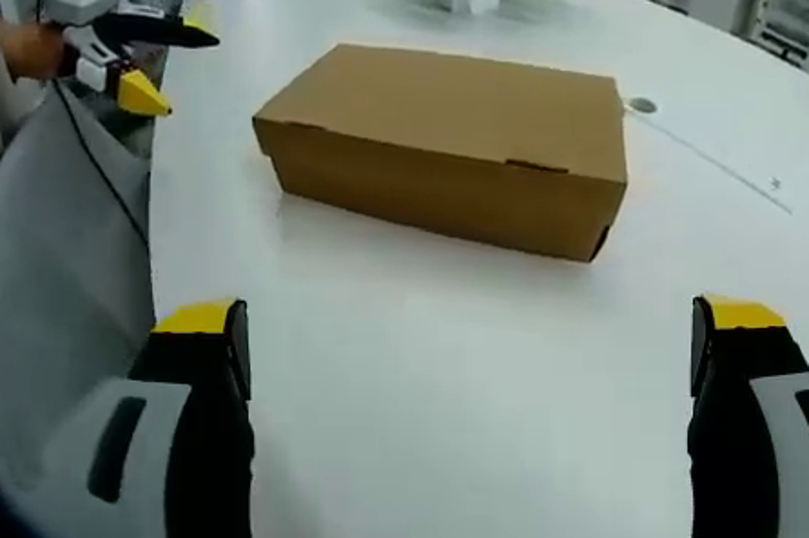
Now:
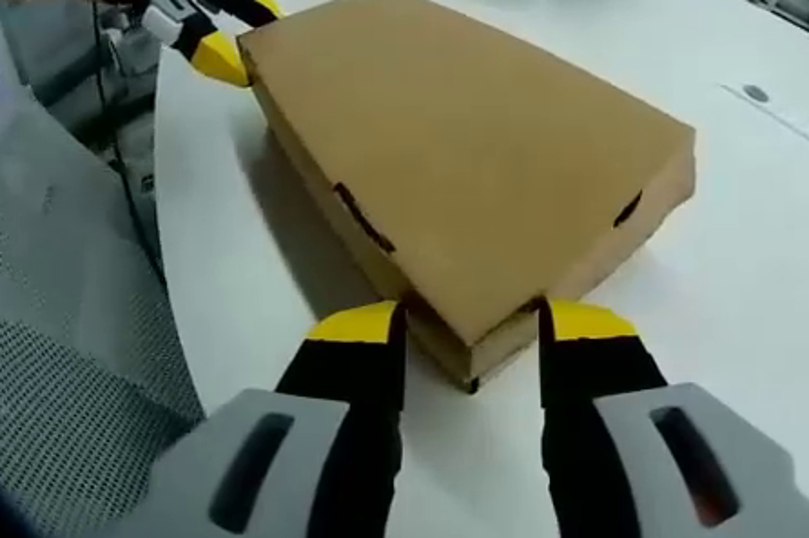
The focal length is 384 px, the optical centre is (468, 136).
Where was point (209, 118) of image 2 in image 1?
[194, 119]
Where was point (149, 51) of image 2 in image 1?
[161, 61]
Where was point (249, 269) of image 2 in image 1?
[199, 210]
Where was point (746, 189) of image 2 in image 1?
hidden
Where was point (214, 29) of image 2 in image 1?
moved
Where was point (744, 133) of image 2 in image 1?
hidden
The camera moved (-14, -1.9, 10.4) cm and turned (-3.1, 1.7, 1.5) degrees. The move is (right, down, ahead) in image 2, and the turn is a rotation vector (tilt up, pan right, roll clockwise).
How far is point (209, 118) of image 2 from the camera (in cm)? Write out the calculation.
In image 1: (194, 119)
Lens distortion: too large to triangulate
Depth ≈ 33.4 cm
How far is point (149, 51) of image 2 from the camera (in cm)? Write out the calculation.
In image 1: (161, 61)
Lens distortion: too large to triangulate
Depth ≈ 167.7 cm
